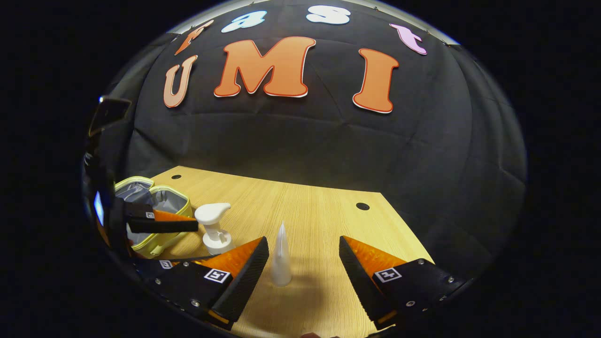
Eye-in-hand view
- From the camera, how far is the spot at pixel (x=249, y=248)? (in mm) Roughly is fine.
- Maybe 116 mm.
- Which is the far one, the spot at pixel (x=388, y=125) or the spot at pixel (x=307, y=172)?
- The spot at pixel (x=307, y=172) is farther.
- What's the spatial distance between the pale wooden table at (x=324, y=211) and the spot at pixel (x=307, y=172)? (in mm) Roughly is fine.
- Somewhere around 201 mm.
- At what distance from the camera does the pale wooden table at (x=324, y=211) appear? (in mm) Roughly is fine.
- 466 mm, roughly.
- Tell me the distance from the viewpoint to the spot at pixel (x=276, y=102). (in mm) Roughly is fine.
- The camera is 454 mm from the spot at pixel (x=276, y=102).
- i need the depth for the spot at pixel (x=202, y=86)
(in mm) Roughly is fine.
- Close to 414 mm.
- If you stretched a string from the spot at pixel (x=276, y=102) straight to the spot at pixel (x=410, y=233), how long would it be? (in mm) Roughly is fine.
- Around 665 mm.
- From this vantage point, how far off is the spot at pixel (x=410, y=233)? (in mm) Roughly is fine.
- About 356 mm.
